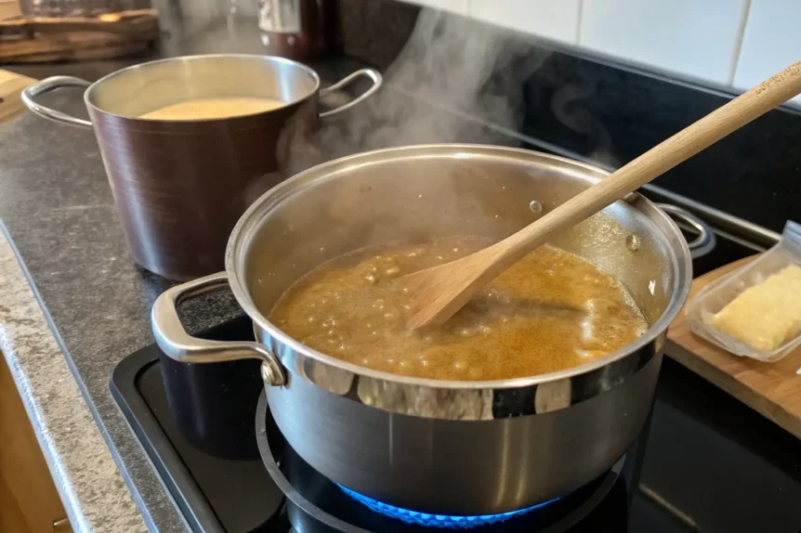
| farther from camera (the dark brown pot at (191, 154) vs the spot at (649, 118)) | the spot at (649, 118) |
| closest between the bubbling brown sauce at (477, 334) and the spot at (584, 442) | the spot at (584, 442) |
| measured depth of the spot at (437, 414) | 17 inches |
